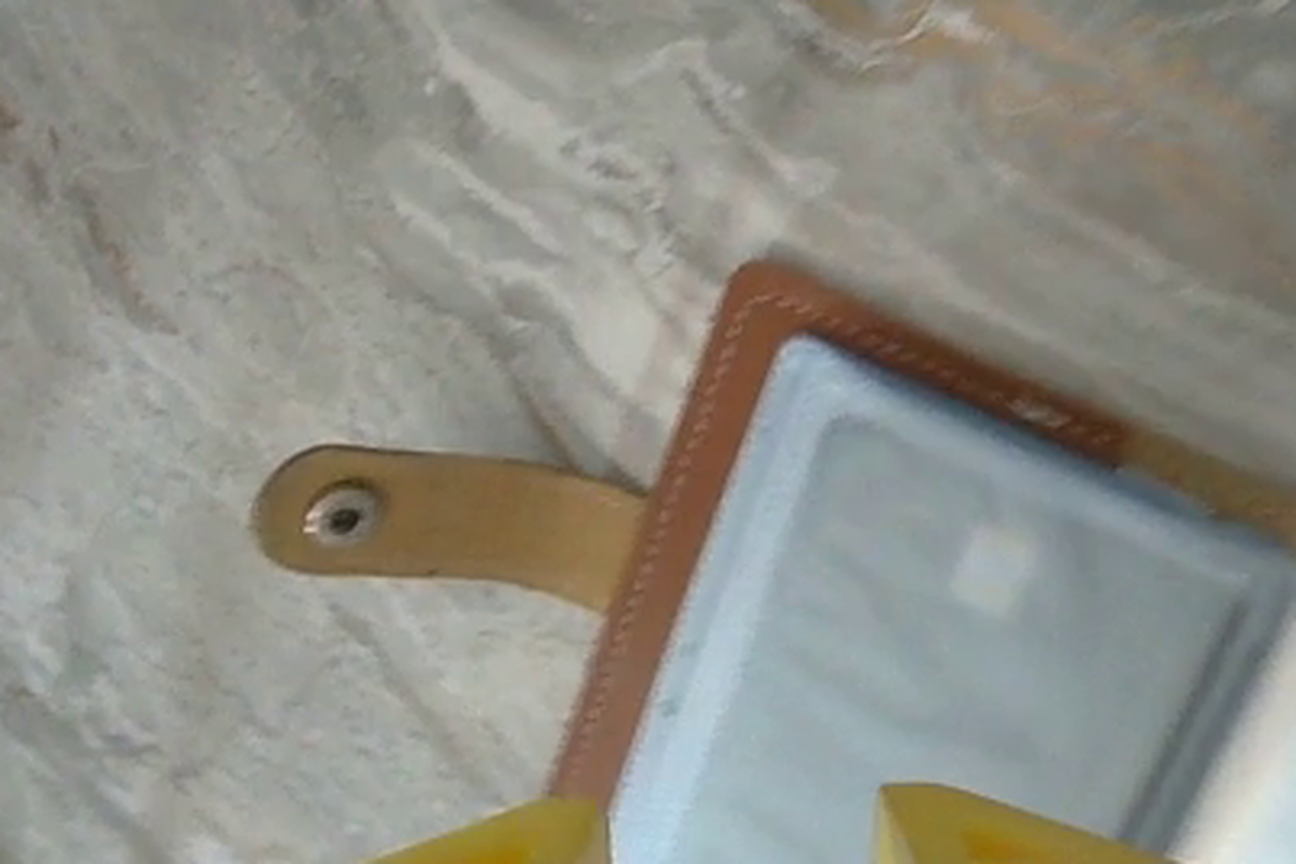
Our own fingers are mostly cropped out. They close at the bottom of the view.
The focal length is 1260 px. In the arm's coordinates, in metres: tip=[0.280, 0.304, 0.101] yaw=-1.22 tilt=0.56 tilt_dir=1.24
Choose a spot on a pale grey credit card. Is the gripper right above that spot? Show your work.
Pale grey credit card: at (968, 649)
Where the gripper would land: (995, 600)
Offset right in the image ≈ -0.004 m
Offset up in the image ≈ -0.007 m
Image right, in the arm's axes = (cos(yaw), sin(yaw)) = (cos(-1.22), sin(-1.22)) = (0.344, -0.939)
Image up, in the arm's axes = (-sin(yaw), cos(yaw)) = (0.939, 0.344)
Move = offset right × image right + offset up × image up = -0.004 × (0.344, -0.939) + (-0.007) × (0.939, 0.344) = (-0.008, 0.001) m
New position = tip + move = (0.280, 0.304) + (-0.008, 0.001) = (0.272, 0.305) m
Length of the move = √((-0.008)² + 0.001²) = 0.008 m
Lined up (within 0.02 m)? 0.008 < 0.02, so yes
